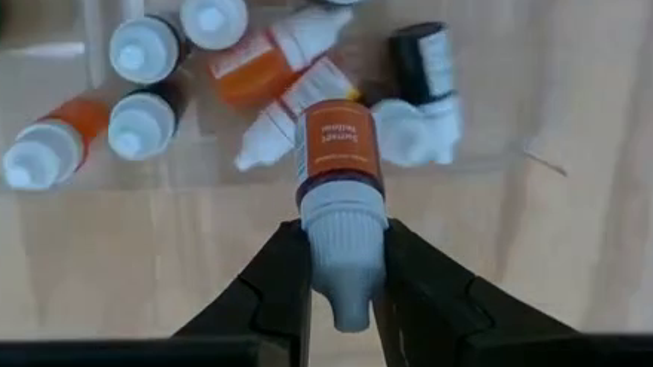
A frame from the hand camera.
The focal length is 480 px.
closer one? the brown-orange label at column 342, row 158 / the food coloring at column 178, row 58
The brown-orange label
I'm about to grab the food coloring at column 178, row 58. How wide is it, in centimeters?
Approximately 2.2 cm
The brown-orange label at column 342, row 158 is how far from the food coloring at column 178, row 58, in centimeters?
Approximately 8.5 cm
